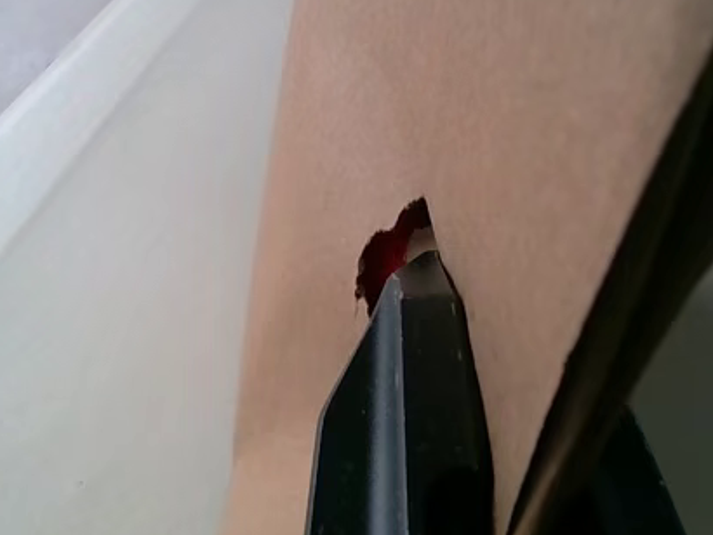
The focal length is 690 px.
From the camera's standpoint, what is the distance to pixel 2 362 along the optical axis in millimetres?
215

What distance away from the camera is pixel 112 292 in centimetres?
23.1

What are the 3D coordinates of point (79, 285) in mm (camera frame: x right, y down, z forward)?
(-94, 6, 236)

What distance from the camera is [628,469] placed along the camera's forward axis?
6.7 cm

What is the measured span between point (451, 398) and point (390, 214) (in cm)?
4.3

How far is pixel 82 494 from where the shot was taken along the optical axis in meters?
0.179

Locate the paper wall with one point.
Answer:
(533, 117)

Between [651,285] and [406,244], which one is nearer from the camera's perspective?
[651,285]

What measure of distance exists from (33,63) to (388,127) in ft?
1.071

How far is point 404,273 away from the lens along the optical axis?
0.084 meters

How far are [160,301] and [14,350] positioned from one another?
46 millimetres

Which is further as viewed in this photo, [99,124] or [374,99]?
[99,124]

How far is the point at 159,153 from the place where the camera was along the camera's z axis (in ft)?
0.957

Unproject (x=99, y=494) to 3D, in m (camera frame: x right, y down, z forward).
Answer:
(-0.065, 0.058, 0.178)

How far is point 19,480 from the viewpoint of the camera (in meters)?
0.184

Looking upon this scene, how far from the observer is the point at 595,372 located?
2.57 inches

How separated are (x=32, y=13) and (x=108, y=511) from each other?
1.149 feet

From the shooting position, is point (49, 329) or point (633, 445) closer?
point (633, 445)
